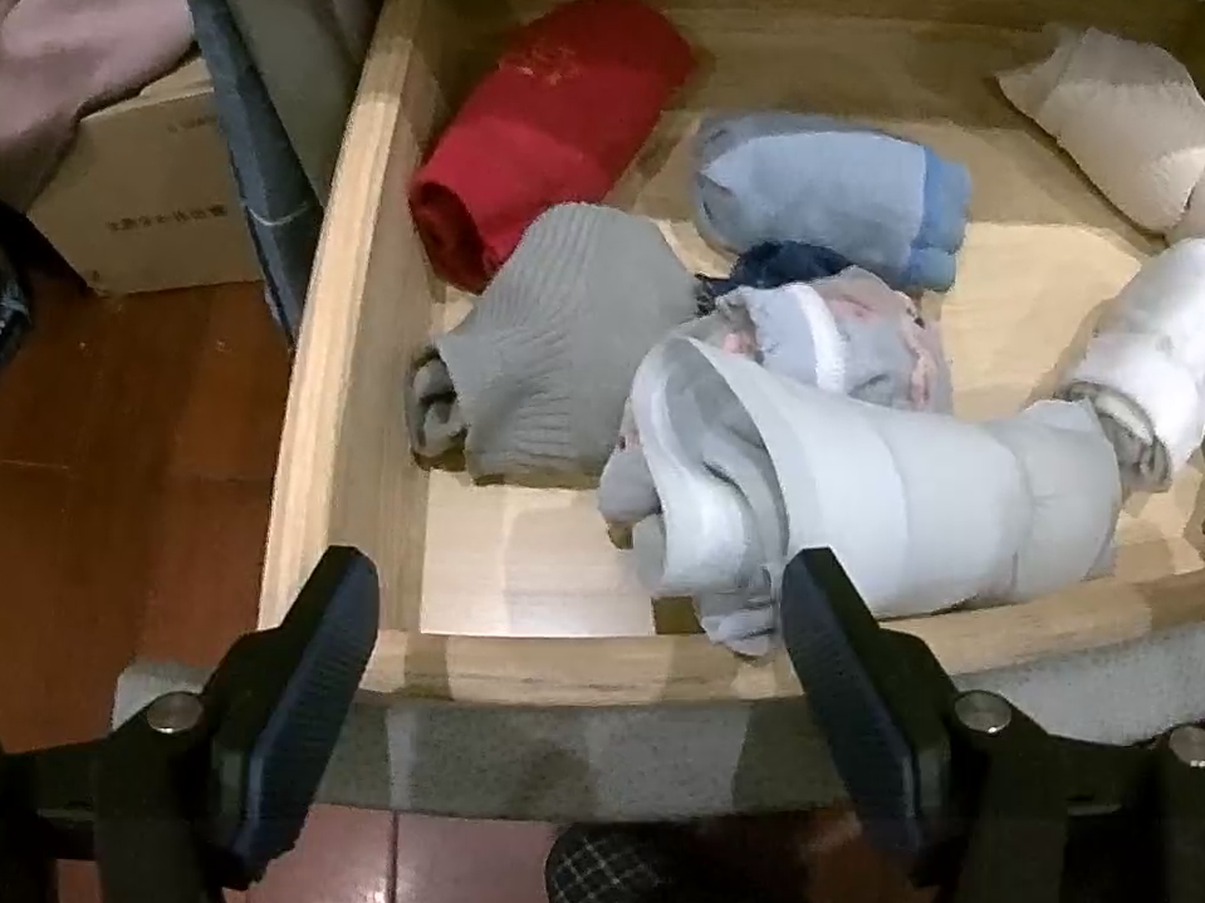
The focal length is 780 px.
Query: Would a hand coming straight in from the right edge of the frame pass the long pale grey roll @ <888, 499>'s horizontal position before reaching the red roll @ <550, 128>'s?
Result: yes
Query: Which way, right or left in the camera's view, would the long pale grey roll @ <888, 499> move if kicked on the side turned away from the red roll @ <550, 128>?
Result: left
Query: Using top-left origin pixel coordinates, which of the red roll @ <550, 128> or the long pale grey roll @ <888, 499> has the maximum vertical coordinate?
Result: the long pale grey roll
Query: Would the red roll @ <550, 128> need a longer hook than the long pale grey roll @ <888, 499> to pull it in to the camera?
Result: yes
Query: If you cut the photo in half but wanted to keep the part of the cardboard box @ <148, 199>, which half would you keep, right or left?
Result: left
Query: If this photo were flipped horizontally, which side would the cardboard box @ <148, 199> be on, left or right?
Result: right
